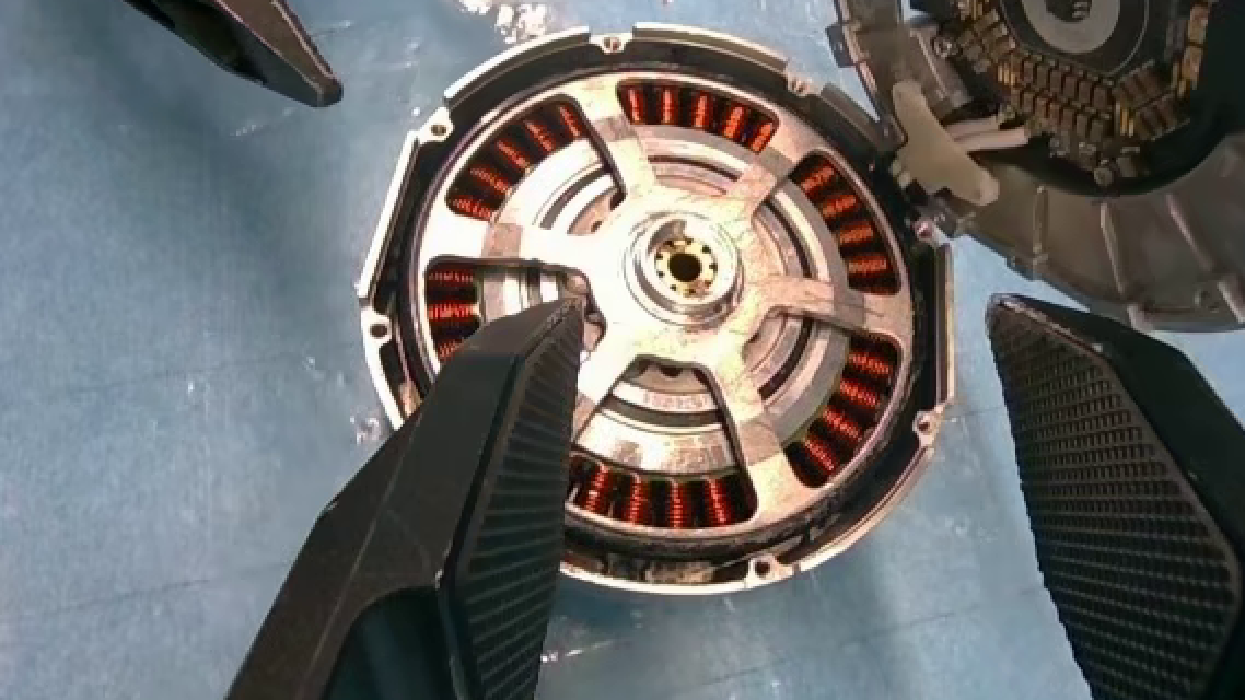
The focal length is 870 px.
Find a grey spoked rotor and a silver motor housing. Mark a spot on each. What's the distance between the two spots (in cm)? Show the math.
Grey spoked rotor: at (681, 270), depth ≈ 13.5 cm
Silver motor housing: at (655, 342), depth ≈ 12.7 cm
Gap in the image plane ≈ 1.1 cm
Depth gap = 13.5 - 12.7 = 0.8 cm
Distance = sqrt(gap in the image plane^2 + depth gap^2) = sqrt(1.1^2 + 0.8^2) = 1.4 cm
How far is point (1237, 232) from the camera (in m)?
0.093
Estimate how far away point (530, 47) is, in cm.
13.9
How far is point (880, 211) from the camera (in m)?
0.142
